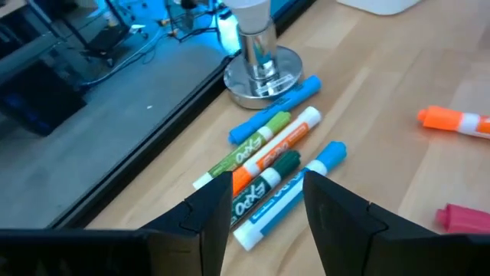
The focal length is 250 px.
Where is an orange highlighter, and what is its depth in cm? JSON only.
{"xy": [439, 118], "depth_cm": 20.5}
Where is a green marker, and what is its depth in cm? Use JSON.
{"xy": [262, 184], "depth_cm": 21.2}
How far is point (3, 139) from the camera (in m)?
2.295
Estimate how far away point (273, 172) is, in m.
0.217
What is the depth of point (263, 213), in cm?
19.5
